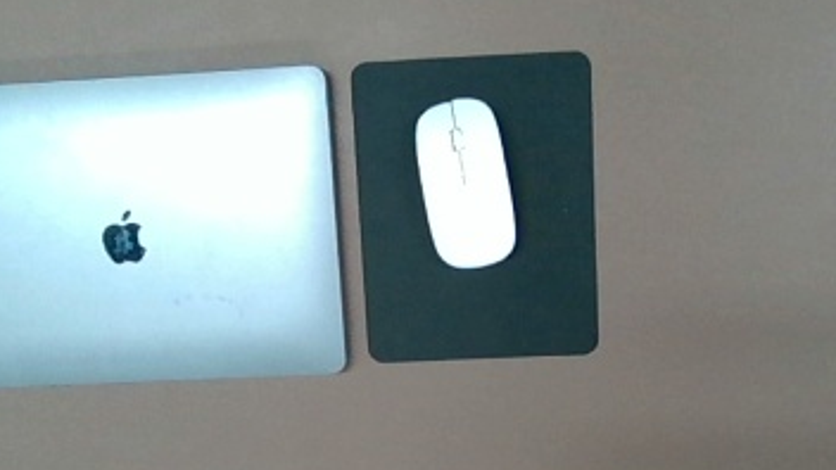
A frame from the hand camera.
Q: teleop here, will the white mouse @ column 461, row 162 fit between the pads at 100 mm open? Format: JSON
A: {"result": true}
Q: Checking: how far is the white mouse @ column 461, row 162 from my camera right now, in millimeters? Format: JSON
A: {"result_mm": 615}
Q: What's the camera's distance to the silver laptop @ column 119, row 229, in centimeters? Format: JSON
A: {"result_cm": 64.2}
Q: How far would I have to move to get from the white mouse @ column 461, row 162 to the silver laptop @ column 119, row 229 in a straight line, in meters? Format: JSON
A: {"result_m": 0.245}
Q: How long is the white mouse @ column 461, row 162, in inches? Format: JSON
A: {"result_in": 4.4}
